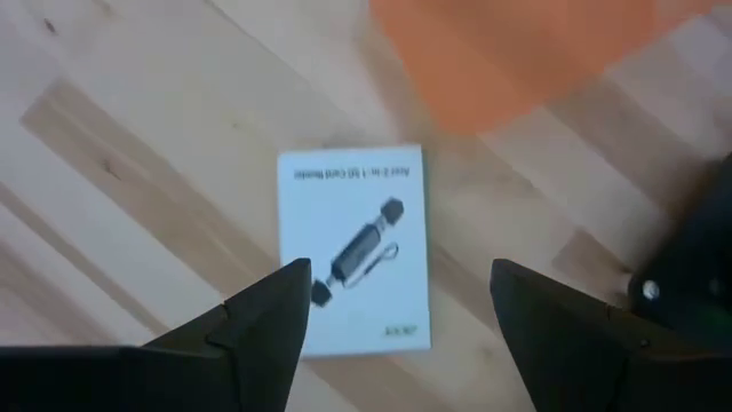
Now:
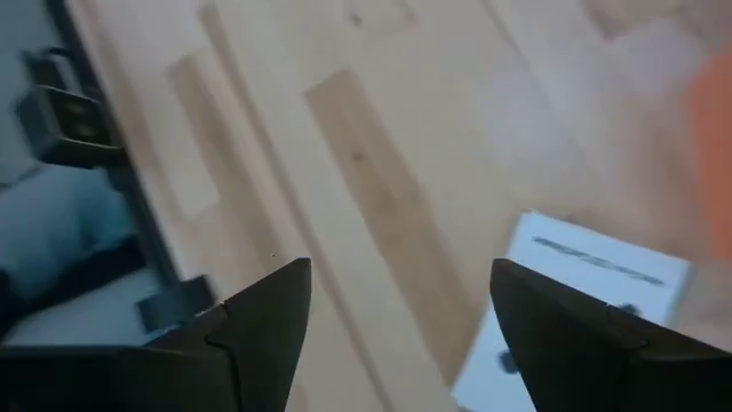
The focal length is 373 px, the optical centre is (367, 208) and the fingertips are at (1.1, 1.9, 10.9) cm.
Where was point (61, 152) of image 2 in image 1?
out of view
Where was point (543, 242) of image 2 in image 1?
[304, 175]
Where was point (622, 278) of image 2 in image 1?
[378, 180]
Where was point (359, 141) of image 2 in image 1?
[103, 148]
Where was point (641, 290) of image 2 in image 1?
[397, 184]
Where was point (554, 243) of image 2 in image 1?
[312, 171]
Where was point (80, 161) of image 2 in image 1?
out of view
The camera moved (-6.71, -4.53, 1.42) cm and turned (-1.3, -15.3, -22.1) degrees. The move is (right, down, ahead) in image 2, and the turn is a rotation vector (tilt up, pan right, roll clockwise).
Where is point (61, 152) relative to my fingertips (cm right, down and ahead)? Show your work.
In image 1: out of view, so can't triangulate
Estimated depth ≈ 24.0 cm
Right of the camera ≈ -20.0 cm
Down from the camera ≈ -3.6 cm
Offset = (right, down, depth) − fingertips = (-20.0, -3.6, 24.0) − (1.1, 1.9, 10.9) = (-21.1, -5.5, 13.1) cm
Between the fingers? no
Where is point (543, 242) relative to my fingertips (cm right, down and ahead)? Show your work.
In image 1: (304, 175)
Lens distortion: small
Corrected for the turn = (304, 175) rotated by (1.3, 15.3, 22.1) degrees = (421, 165)
Parallax in x = 421 − 543 = -122 px
Pixels from centre = 421 − 367 = 54 px
Depth = (focal length × move right − pixels from centre × move ahead) ÷ parallax = (373 × (-6.71) − 54 × 1.42) ÷ (-122) = (-2502.83 − 76.68) ÷ (-122) = -2579.51 ÷ (-122) = 21.1 cm
Right of the camera = (x − centre x) × depth ÷ focal length = (543 − 367) × 21.1 ÷ 373 = 10.0 cm
Down from the camera = (y − centre y) × depth ÷ focal length = (242 − 208) × 21.1 ÷ 373 = 1.9 cm
Offset = (right, down, depth) − fingertips = (10.0, 1.9, 21.1) − (1.1, 1.9, 10.9) = (8.9, 0.0, 10.2) cm
Between the fingers? no
